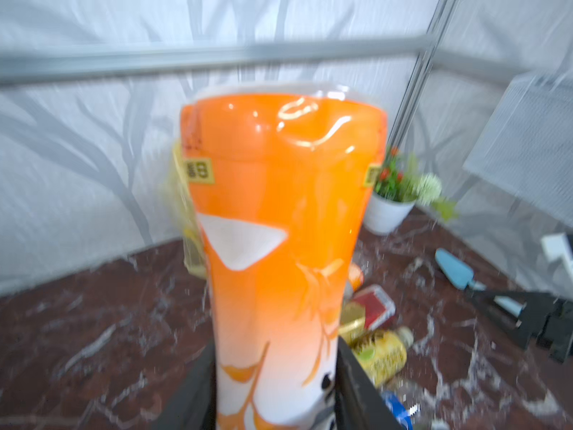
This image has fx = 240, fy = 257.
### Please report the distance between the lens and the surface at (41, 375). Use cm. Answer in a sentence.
The distance between the lens and the surface at (41, 375) is 38.9cm.

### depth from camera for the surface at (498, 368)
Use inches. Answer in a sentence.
The z-distance from the camera to the surface at (498, 368) is 18.1in.

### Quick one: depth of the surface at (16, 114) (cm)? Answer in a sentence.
The camera sees the surface at (16, 114) at a depth of 35.9cm.

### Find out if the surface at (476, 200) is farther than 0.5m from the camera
Yes.

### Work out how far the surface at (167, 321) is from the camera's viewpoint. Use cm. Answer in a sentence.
The surface at (167, 321) sits 46.7cm from the camera.

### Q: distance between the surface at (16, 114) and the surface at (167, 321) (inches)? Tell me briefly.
Straight-line distance, the surface at (16, 114) to the surface at (167, 321): 16.0in.

